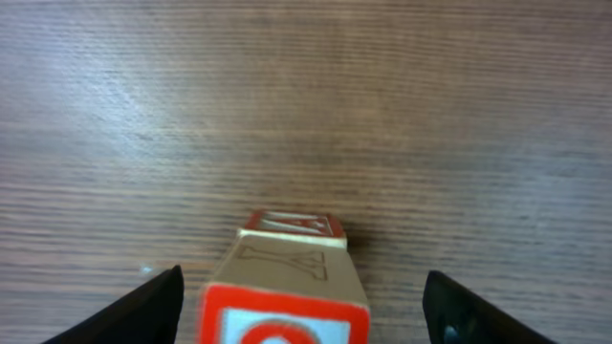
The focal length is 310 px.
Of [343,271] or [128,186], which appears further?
[128,186]

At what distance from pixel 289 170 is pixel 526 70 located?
0.307 feet

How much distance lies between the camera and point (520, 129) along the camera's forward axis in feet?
0.37

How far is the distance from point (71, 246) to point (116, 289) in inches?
0.93

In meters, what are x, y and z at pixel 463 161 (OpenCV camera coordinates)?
(0.059, -0.003, 0.114)

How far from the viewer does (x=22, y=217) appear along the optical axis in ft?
0.38

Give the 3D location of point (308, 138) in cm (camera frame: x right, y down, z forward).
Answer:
(0.2, -1.2, 11.3)

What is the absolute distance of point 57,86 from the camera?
4.43 inches

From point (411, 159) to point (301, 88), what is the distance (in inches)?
1.88

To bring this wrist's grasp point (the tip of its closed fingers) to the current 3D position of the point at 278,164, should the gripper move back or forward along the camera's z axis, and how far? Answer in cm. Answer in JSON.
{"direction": "forward", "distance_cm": 1.9}

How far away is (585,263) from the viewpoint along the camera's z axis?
0.382ft

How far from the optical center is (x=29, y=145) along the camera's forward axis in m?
0.11

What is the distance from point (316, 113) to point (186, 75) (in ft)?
0.16

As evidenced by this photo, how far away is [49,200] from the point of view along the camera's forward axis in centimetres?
11.6

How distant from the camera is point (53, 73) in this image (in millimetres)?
112

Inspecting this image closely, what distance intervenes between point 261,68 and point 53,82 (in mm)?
77

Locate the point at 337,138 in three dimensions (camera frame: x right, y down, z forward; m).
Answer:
(0.012, -0.012, 0.113)

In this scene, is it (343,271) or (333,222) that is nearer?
(343,271)

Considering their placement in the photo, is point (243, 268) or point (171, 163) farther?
point (171, 163)

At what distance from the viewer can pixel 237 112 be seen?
0.370 feet

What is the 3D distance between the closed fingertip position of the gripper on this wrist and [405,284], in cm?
4.6

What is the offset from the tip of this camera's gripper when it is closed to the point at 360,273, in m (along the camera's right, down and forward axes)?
(0.022, 0.004, 0.022)

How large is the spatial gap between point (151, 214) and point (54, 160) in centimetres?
4.1

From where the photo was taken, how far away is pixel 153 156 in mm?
114

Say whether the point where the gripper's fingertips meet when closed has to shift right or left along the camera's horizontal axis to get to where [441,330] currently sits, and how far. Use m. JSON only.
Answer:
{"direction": "right", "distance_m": 0.038}
